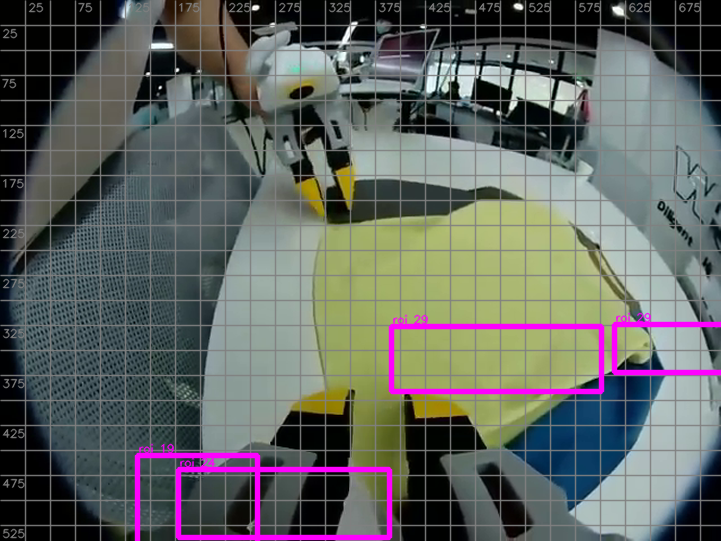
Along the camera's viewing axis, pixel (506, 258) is 22cm out.
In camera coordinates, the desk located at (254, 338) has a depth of 15cm.
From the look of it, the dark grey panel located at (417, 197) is 29cm from the camera.
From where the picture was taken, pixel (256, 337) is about 15cm away.
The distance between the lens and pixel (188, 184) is 19cm.
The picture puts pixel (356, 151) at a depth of 42cm.
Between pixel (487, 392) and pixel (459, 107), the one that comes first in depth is pixel (487, 392).
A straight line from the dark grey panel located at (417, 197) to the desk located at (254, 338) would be 25cm long.
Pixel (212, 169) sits 22cm from the camera.
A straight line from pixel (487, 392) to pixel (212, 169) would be 36cm long.
